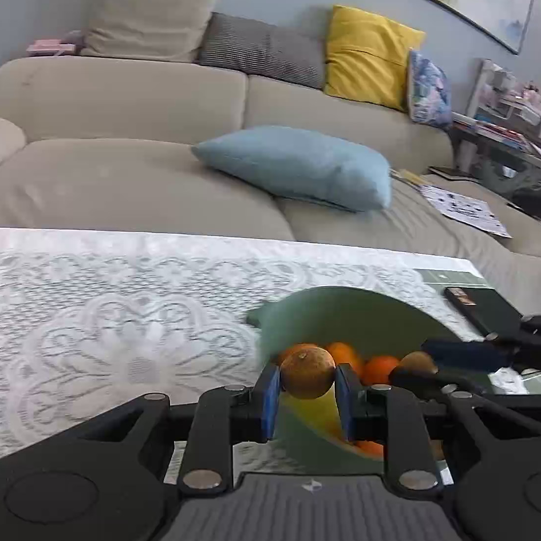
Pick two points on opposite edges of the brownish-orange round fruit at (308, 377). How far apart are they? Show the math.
Physical span ≈ 2.3 cm
Endpoints: (306, 347), (310, 398)
Span in the image = √((310 − 306)² + (398 − 347)²) = 51 px
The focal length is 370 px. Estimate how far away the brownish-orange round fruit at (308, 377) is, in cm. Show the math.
Distance = focal length × physical span ÷ span in the image = 370 × 2.3 ÷ 51 = 16.7 cm
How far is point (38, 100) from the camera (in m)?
0.83
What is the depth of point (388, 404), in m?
0.10
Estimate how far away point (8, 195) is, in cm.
49.0
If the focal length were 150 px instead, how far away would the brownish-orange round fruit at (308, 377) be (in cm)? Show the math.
Distance = focal length × physical span ÷ span in the image = 150 × 2.3 ÷ 51 = 6.8 cm
